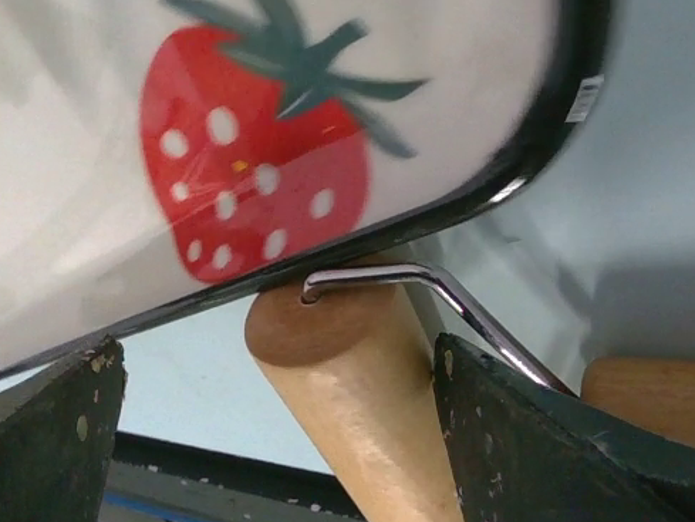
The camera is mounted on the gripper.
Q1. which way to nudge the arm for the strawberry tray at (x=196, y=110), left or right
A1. Left for the strawberry tray at (x=196, y=110).

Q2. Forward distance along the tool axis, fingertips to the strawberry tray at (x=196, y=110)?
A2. Roughly 3.8 centimetres ahead of the tips.

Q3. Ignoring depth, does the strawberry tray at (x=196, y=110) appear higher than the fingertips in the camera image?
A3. Yep.

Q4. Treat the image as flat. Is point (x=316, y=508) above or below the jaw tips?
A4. In the image, point (x=316, y=508) is below the jaw tips.

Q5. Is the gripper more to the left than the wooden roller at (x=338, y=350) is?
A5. Yep

